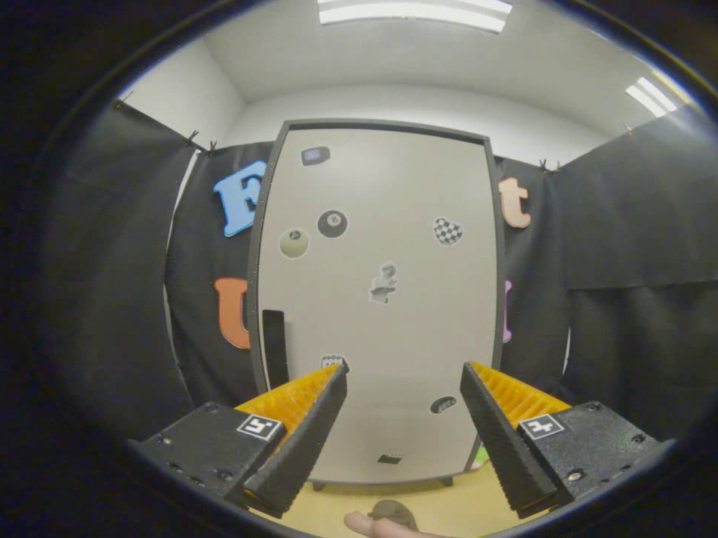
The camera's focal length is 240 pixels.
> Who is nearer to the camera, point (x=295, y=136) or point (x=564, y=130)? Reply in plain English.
Point (x=295, y=136) is nearer the lens.
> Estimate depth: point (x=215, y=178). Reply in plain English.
That's 36.3 inches.
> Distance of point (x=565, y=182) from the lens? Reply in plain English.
About 29.1 inches from the camera.
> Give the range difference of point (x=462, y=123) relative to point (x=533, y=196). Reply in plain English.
Approximately 7.1 inches.
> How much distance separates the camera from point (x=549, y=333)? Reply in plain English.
33.0 inches.
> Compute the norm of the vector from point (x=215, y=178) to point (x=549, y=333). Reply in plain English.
Looks like 71.5 inches.
